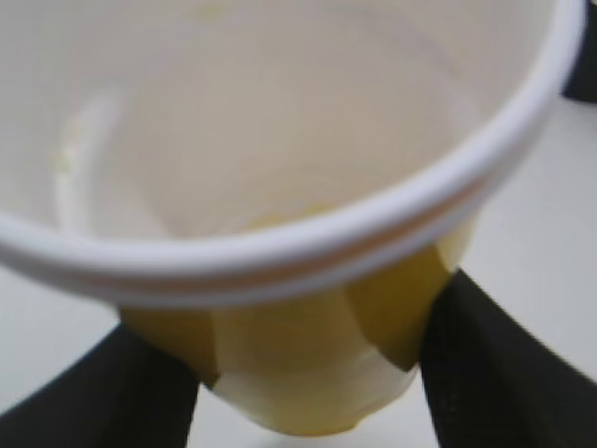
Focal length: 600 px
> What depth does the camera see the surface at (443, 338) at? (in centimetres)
Roughly 10.6 cm from the viewpoint.
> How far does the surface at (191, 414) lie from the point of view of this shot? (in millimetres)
Close to 115 mm.
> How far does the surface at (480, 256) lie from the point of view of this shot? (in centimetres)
The depth is 21.6 cm.
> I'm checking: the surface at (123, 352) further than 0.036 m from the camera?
Yes
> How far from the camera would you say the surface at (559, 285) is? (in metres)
It's about 0.205 m away.
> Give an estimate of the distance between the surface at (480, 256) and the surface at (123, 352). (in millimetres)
approx 156 mm
